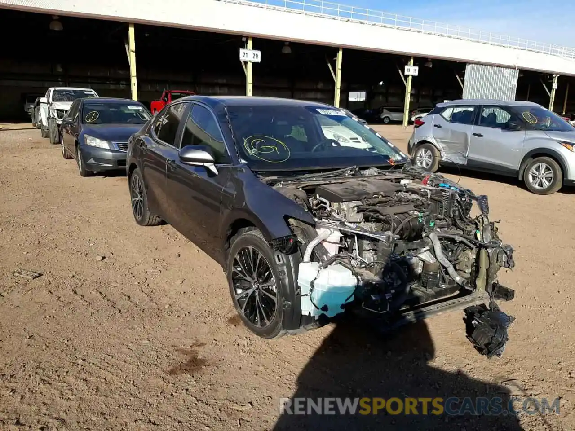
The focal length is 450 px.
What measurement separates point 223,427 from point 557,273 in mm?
3958

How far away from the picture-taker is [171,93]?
20812 millimetres

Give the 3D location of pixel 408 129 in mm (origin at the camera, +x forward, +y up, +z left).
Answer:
(28422, 5425, -7675)

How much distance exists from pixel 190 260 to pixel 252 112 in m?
1.75

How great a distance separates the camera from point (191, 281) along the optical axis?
171 inches

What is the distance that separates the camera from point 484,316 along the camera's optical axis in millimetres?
3213

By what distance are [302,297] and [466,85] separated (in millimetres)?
32036

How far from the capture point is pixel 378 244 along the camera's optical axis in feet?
9.77

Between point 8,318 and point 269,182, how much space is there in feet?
7.64

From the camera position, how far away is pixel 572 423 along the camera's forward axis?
259 cm

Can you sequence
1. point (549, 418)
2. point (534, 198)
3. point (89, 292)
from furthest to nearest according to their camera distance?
point (534, 198), point (89, 292), point (549, 418)

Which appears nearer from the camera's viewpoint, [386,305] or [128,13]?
[386,305]

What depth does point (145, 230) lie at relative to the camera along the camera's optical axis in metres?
5.80

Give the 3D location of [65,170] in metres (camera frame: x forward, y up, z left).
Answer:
(9.79, 0.98, 4.85)

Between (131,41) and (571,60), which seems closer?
(131,41)

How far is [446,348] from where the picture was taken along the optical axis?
329 cm

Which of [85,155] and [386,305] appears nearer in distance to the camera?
[386,305]

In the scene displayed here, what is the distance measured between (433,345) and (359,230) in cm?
113

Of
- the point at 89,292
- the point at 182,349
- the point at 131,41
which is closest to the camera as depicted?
the point at 182,349

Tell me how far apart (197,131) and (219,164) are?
73cm

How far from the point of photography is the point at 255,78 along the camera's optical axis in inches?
1427

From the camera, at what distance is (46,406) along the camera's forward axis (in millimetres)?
2602

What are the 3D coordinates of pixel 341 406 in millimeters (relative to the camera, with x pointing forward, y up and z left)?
(2697, -1153, -323)
